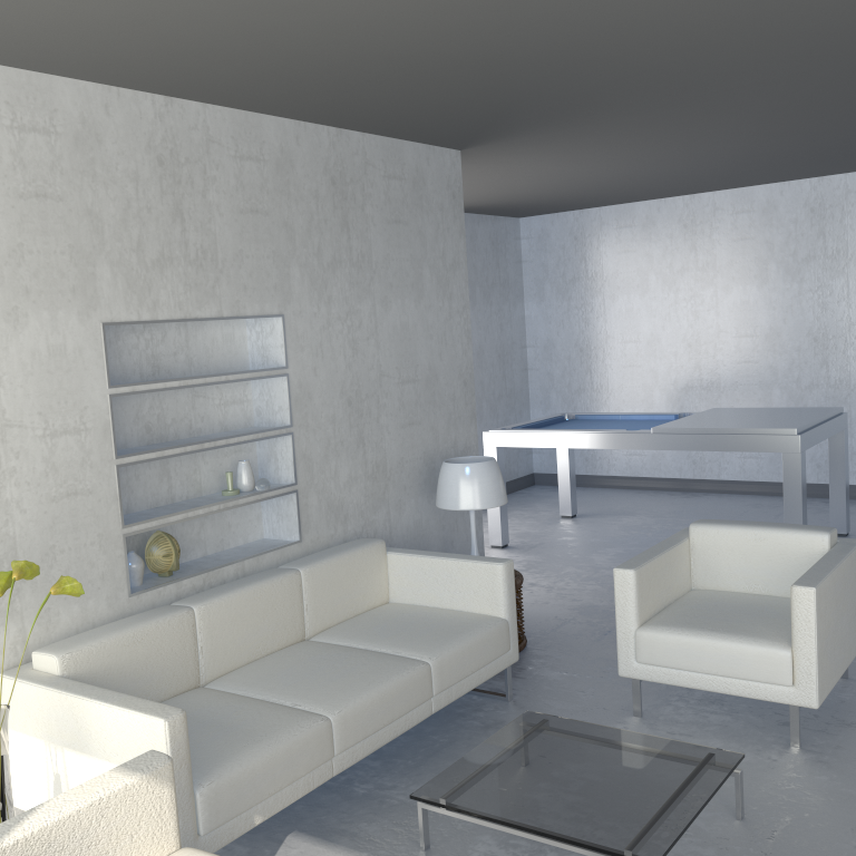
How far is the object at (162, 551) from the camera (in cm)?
381.9
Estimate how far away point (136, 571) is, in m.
3.67
